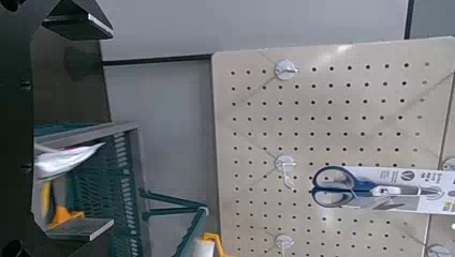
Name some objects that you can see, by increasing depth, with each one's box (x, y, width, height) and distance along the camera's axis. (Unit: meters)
white plastic package: [34, 142, 70, 38], 0.210 m
blue scissors: [310, 166, 130, 42], 0.349 m
yellow plastic object: [47, 206, 38, 23], 0.392 m
white hook: [275, 60, 24, 20], 0.411 m
green plastic basket: [70, 132, 73, 125], 0.419 m
beige pegboard: [212, 37, 243, 220], 0.430 m
white hook: [275, 155, 21, 35], 0.443 m
yellow plastic object: [202, 232, 32, 25], 0.460 m
white hook: [275, 235, 19, 22], 0.481 m

